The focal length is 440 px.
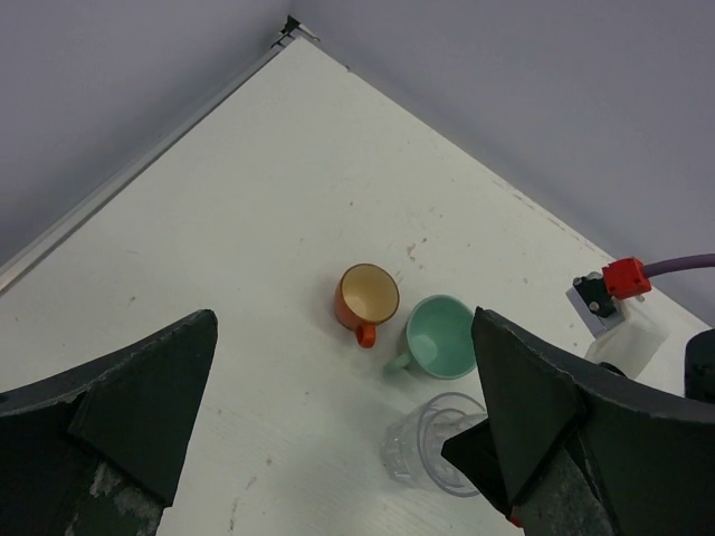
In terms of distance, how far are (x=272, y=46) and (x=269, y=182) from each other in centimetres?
28.0

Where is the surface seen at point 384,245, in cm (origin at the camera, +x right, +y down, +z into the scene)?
(2.5, -3.2, 54.0)

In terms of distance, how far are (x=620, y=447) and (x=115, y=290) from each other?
0.421 metres

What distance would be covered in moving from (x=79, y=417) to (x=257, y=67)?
60.2 cm

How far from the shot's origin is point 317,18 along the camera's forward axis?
2.171 feet

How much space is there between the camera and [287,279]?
0.467 metres

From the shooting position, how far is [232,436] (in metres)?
0.380

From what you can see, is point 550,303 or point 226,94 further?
point 550,303

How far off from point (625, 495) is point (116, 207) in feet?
1.544

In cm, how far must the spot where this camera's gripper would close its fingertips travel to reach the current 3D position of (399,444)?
27.3

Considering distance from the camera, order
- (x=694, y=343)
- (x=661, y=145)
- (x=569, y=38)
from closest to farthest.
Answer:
(x=694, y=343), (x=569, y=38), (x=661, y=145)

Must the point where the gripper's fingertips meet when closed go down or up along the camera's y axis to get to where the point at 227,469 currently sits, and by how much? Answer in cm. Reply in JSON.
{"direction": "down", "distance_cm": 14.4}

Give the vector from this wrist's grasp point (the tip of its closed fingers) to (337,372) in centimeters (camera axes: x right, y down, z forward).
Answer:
(-1.9, 7.8, 29.6)

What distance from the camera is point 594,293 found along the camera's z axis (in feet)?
0.845

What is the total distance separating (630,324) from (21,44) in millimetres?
429

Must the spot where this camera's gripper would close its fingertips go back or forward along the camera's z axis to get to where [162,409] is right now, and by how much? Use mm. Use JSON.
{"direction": "back", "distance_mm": 36}

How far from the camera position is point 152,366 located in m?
0.107

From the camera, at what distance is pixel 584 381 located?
88 millimetres

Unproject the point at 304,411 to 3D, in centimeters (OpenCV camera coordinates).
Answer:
(-5.7, 13.3, 41.4)

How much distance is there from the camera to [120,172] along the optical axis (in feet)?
1.482

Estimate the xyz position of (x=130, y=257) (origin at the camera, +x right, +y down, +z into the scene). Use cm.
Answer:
(-22.3, -1.3, 41.1)

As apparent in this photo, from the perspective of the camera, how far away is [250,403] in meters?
0.398

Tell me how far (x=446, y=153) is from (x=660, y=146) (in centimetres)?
29.5

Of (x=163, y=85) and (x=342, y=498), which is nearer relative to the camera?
(x=342, y=498)

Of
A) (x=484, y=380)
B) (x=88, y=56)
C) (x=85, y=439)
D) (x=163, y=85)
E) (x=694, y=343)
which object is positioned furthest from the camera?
(x=163, y=85)

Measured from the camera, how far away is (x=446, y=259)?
569mm

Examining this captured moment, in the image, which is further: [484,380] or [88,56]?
[88,56]
